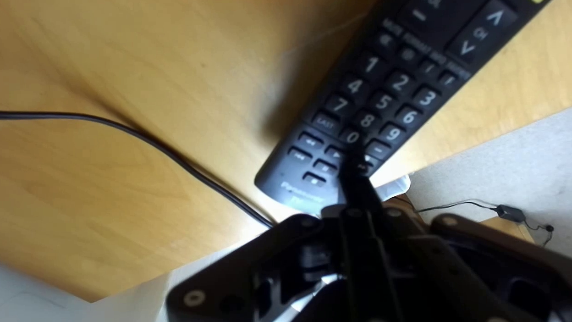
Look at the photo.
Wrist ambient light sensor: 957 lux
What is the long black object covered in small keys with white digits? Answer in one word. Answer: Remote
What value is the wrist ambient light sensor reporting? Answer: The wrist ambient light sensor is reporting 957 lux.
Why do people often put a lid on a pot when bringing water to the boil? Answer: A lid traps heat and steam, so the water boils sooner.
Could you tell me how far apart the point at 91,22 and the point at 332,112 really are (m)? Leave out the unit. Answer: 0.110
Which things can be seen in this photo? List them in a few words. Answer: Remote, black cable, wooden surface, dark gripper
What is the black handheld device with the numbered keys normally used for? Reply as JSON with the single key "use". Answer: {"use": "operating a television or similar device from a distance"}
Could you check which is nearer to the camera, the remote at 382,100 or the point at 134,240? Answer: remote at 382,100
